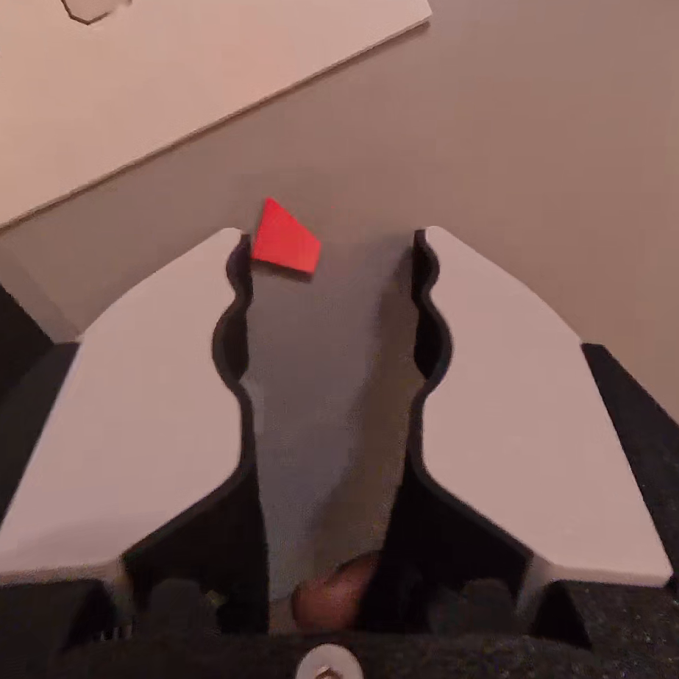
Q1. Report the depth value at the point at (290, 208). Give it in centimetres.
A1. 14.6

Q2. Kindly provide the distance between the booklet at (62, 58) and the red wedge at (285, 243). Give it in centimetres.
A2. 6.9

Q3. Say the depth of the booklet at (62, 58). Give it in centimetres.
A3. 13.4

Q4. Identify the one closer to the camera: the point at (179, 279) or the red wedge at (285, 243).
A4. point at (179, 279)

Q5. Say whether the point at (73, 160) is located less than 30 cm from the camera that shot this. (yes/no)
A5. Yes.

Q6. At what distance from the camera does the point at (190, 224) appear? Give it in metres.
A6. 0.145

